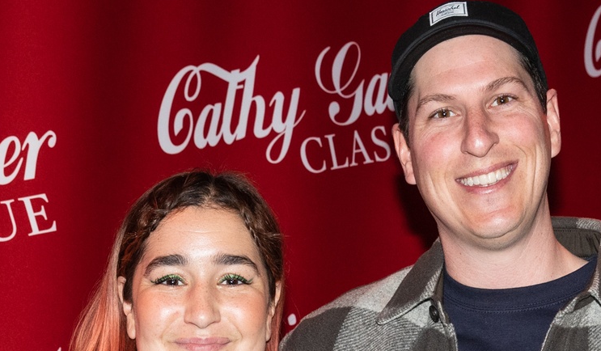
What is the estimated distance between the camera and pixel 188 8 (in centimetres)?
305

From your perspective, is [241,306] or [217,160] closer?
[241,306]

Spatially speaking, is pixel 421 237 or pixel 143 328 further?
pixel 421 237

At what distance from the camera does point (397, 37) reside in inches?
130

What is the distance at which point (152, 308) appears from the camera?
1.99 meters

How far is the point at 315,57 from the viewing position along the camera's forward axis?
3196 mm

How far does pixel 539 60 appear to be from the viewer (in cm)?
237

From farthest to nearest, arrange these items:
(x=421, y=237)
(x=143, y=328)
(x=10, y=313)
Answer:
(x=421, y=237)
(x=10, y=313)
(x=143, y=328)

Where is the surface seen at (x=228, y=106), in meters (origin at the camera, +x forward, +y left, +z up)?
(3.08, 0.22, 0.21)

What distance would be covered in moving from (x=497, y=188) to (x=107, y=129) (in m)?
1.25

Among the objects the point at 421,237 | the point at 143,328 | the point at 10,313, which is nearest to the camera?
the point at 143,328

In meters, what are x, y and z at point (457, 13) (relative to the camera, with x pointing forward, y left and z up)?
(2.34, -0.38, 0.39)

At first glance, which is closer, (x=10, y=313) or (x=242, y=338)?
(x=242, y=338)

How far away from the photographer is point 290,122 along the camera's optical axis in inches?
124

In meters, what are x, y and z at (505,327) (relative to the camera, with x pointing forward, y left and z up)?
(2.19, -0.46, -0.34)

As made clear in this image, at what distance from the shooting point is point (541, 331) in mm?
2154

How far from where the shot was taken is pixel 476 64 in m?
2.29

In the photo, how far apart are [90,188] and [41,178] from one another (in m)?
0.14

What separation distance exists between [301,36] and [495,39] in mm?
978

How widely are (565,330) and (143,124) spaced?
1440mm

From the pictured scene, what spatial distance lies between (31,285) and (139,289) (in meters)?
0.85

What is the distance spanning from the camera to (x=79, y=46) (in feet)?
9.50

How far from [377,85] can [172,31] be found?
71 centimetres
